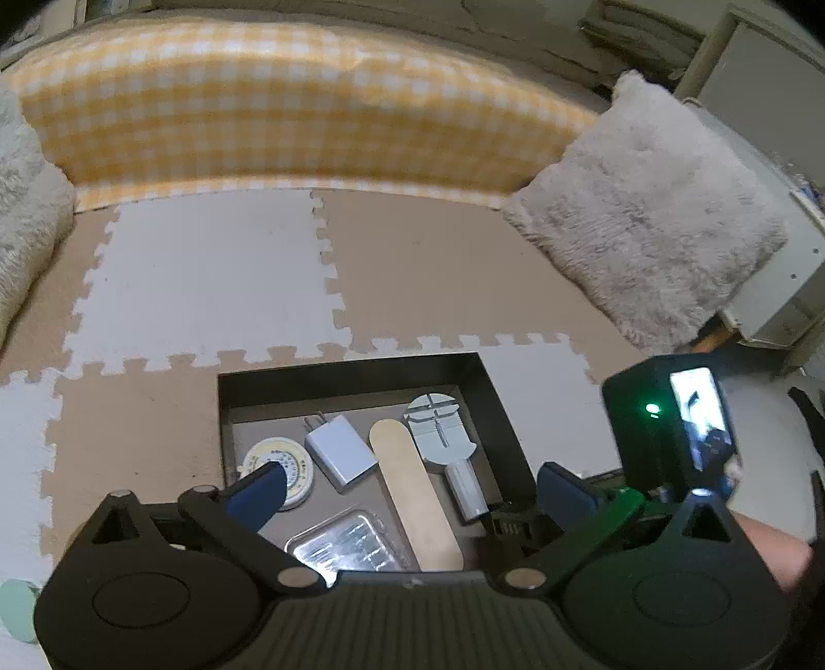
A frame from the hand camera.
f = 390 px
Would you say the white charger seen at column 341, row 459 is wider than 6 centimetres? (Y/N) N
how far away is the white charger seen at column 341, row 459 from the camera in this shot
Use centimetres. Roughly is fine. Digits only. 26
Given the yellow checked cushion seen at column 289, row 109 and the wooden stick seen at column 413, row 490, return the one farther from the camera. yellow checked cushion
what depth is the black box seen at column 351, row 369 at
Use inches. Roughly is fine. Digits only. 11
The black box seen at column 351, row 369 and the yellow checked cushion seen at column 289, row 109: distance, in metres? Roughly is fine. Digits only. 0.34
